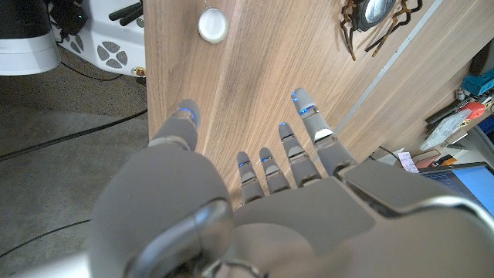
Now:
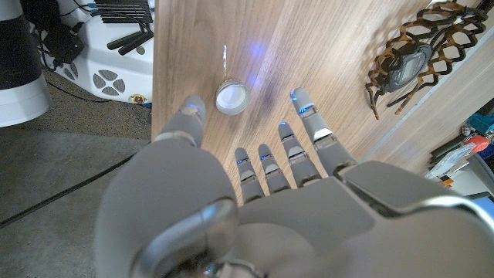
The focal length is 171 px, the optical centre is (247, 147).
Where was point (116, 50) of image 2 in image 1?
[118, 21]
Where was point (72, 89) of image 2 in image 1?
[79, 68]
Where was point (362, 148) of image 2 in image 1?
[346, 100]
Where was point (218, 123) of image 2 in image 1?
[203, 57]
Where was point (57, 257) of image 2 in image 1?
[73, 218]
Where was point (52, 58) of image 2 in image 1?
[59, 29]
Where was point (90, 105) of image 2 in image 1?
[96, 84]
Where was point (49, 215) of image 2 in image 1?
[64, 183]
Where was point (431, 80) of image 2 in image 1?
[405, 19]
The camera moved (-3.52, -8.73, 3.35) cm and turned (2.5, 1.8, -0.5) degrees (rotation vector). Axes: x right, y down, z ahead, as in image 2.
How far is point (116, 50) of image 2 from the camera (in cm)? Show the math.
Match in image 1: (118, 21)
Lens distortion: small, but non-square pixels can throw off triangulation
Depth ≈ 59.1 cm
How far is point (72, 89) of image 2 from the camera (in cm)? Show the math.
Match in image 1: (79, 68)
Lens distortion: small, but non-square pixels can throw off triangulation
Depth ≈ 88.3 cm
